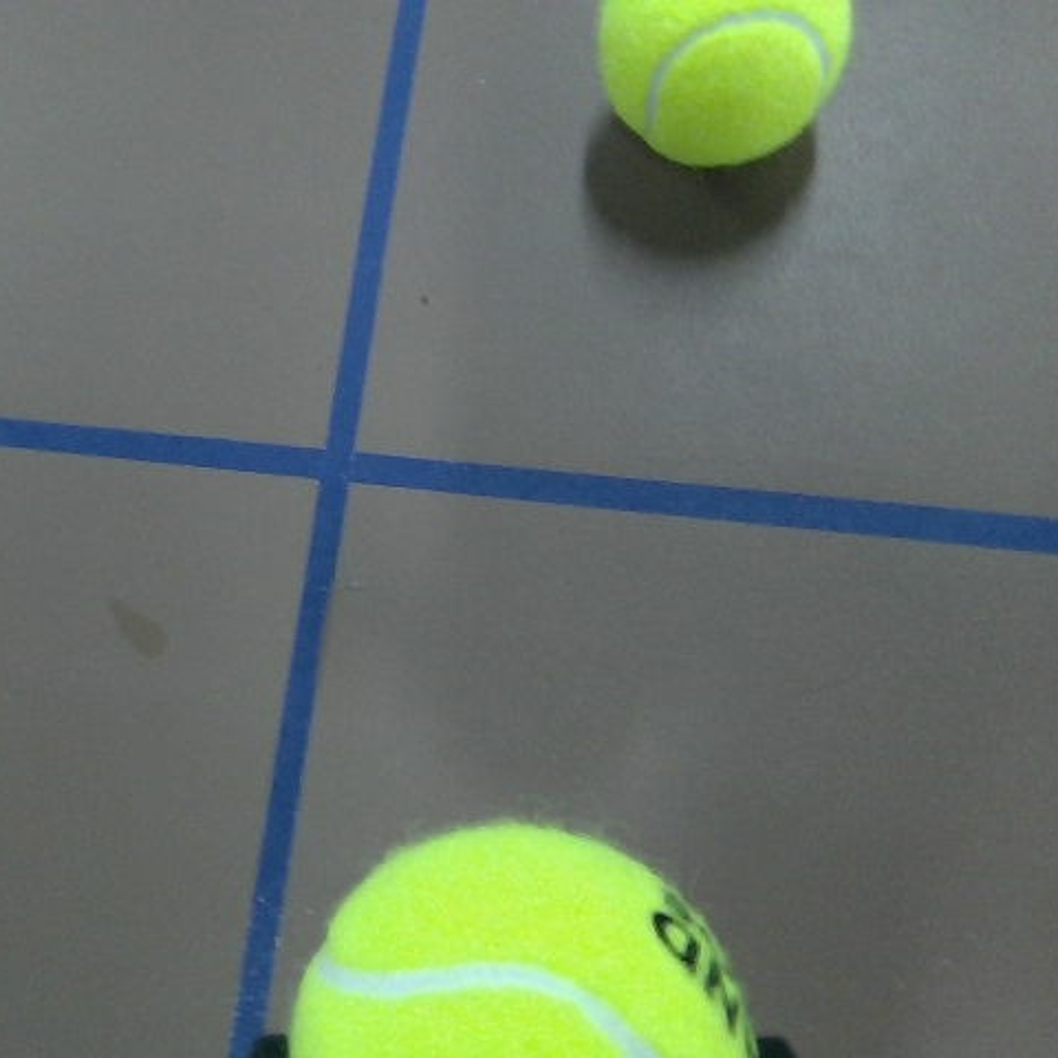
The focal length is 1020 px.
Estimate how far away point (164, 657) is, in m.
0.369
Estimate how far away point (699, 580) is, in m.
0.330
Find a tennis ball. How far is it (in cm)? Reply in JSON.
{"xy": [620, 981], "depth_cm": 13.4}
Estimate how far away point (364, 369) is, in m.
0.372
